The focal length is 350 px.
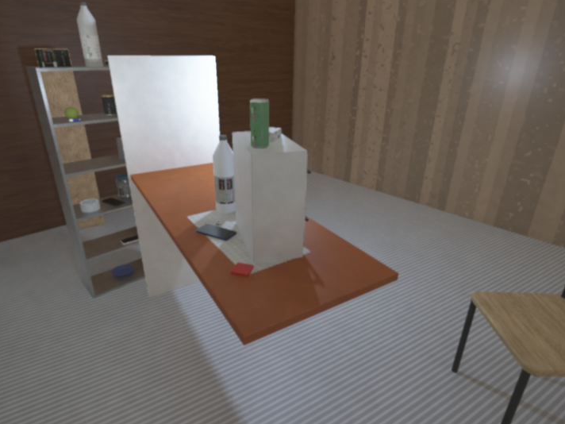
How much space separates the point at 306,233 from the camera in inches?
51.15

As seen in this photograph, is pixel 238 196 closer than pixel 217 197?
Yes

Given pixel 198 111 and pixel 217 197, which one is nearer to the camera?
pixel 217 197

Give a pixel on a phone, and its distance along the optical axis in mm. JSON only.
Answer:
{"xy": [216, 232], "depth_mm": 1274}

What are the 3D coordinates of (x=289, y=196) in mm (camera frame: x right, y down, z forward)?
(20, -46, 1040)

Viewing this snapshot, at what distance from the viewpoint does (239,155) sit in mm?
1135

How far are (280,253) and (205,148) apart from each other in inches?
46.50

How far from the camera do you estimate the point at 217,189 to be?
1.415m

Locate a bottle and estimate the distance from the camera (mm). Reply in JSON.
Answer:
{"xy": [224, 176], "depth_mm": 1385}

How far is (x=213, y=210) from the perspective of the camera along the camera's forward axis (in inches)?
57.82

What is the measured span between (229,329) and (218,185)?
3.169 feet

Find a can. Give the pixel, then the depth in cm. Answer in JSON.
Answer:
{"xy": [259, 123], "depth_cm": 98.2}

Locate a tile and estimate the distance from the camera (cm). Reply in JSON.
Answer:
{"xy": [242, 269], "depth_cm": 105.2}

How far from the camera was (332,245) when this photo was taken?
1.215 metres

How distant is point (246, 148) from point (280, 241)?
30.5 centimetres

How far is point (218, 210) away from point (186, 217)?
13.1 centimetres

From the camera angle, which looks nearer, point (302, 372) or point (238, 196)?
point (238, 196)

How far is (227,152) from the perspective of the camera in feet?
4.468

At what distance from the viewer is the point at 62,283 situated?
2.352 meters

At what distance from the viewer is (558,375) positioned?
47.22 inches

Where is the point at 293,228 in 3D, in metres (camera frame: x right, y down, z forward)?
(0.033, 0.050, 1.088)
